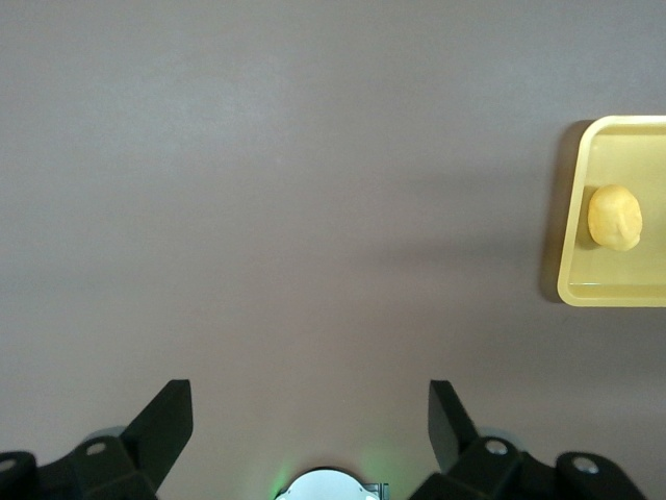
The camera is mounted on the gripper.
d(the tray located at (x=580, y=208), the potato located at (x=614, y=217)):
4.8 cm
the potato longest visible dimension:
8.7 cm
